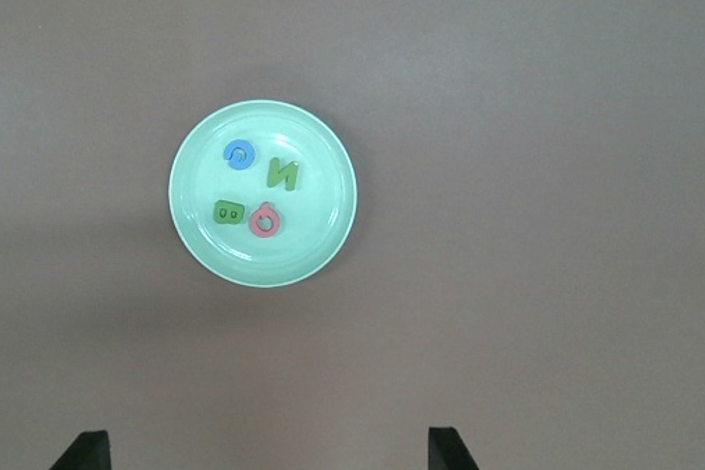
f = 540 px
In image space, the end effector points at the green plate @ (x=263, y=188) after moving up.
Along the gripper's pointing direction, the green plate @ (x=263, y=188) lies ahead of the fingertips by 434 mm.
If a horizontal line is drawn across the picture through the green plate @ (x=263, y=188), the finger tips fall below it.
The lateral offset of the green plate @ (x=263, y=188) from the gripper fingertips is 30 mm to the left.
